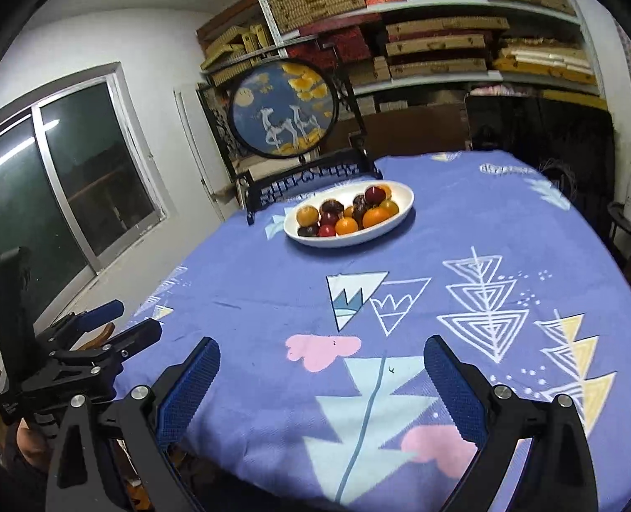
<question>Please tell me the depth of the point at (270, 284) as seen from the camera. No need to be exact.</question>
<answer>Looks like 40 centimetres.</answer>
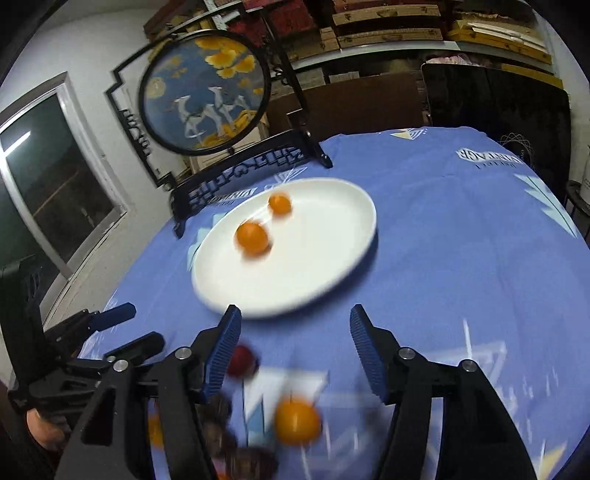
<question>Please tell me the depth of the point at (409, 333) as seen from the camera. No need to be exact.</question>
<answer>Looks like 17 centimetres.</answer>
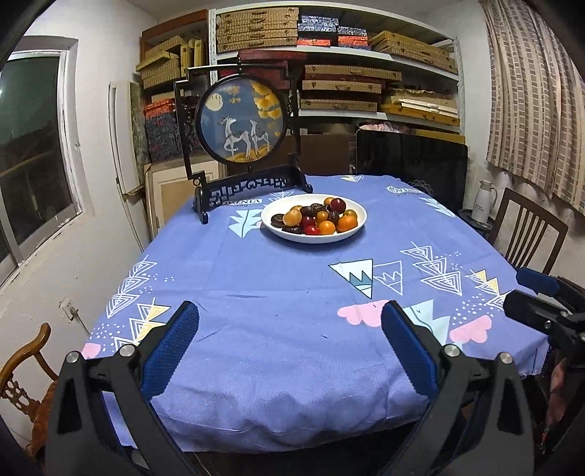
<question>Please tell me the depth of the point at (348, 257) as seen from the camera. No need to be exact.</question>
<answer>Looks like 43 centimetres.</answer>
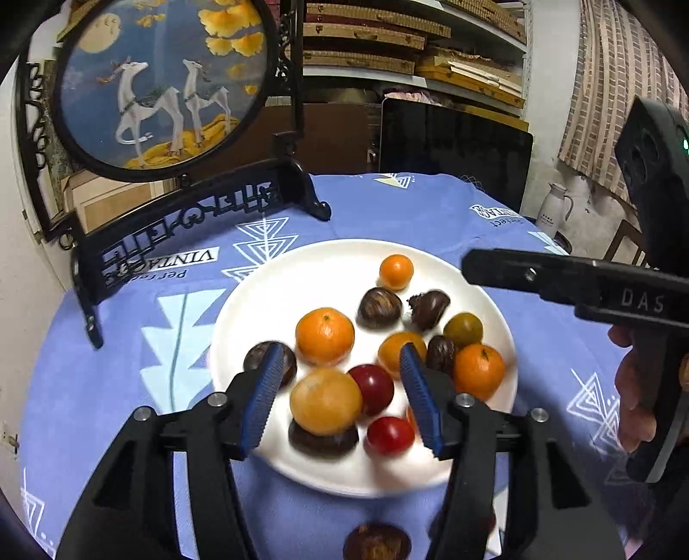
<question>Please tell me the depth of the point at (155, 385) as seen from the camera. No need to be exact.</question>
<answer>Looks like 18 centimetres.</answer>
